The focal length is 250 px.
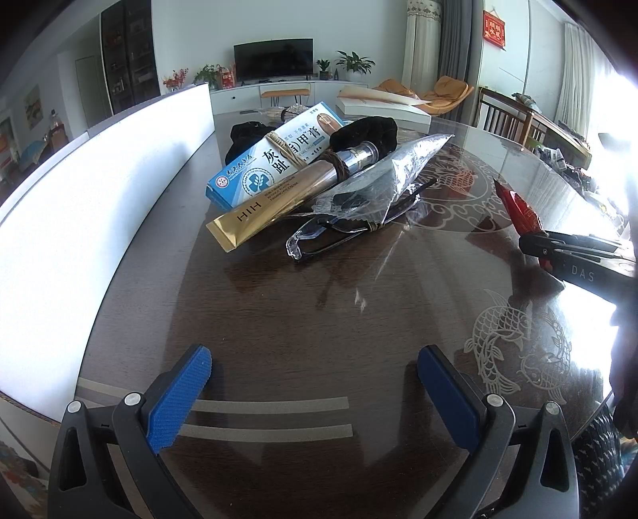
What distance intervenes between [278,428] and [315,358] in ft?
0.129

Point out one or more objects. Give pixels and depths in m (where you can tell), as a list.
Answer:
- white board (80, 208)
- gold tube (271, 204): 0.148 m
- dark table (319, 319): 0.132 m
- blue-and-white medicine box (275, 156): 0.172 m
- clear plastic bag (379, 180)

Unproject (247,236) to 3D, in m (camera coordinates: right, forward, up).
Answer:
(-0.038, 0.141, 0.024)

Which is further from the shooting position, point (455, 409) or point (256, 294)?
point (256, 294)

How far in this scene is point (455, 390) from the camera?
0.071 m

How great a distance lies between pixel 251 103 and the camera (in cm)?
219.7

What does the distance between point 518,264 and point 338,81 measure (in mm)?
2926

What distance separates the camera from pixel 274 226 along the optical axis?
0.601 feet

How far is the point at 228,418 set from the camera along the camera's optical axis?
9.6 centimetres

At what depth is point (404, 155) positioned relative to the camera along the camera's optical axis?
0.143 m

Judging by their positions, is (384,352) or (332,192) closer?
(384,352)

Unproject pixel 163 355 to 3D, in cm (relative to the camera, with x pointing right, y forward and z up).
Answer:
(-8.3, 11.4, -4.4)

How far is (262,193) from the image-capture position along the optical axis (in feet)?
0.503

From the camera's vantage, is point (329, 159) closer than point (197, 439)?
No

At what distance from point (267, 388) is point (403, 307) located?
0.087 metres

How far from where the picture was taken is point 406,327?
0.127 meters

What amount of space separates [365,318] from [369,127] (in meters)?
0.163

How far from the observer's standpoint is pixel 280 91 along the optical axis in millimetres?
2020
